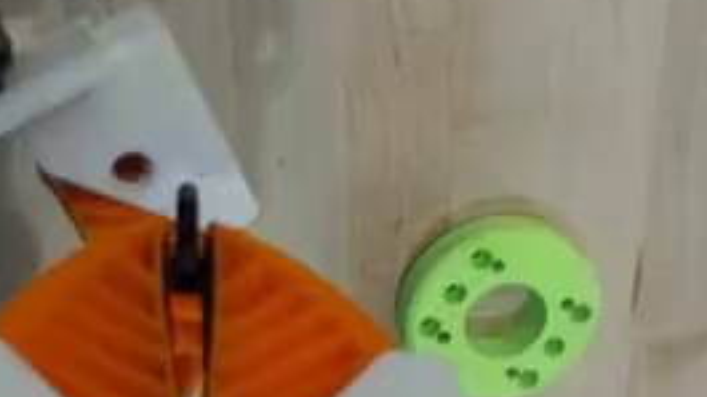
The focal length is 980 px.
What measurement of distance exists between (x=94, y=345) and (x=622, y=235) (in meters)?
0.353

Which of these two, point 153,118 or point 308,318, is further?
point 153,118

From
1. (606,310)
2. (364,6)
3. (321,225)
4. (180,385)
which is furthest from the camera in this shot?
(606,310)

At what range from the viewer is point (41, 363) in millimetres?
155

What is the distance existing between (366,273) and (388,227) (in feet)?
0.076

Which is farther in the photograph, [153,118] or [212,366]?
[153,118]

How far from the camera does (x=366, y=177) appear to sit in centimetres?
42.9

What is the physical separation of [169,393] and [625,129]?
1.101 feet

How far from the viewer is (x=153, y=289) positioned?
172mm

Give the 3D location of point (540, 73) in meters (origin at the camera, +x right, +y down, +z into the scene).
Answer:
(0.076, -0.053, 0.433)

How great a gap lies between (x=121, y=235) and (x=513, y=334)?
31.7 cm

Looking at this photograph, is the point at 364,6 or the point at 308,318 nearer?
the point at 308,318

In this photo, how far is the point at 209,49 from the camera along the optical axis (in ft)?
1.280

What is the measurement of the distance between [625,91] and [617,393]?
0.155 m

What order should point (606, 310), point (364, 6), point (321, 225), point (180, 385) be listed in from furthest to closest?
point (606, 310), point (321, 225), point (364, 6), point (180, 385)

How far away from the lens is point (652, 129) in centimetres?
45.7

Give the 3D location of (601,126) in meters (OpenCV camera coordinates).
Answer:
(0.104, -0.031, 0.450)

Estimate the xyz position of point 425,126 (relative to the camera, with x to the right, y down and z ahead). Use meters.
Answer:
(0.029, -0.031, 0.428)

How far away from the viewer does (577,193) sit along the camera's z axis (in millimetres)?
460

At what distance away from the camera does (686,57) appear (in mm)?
448

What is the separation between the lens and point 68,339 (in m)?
0.161

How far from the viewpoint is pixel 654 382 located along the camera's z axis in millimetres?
512
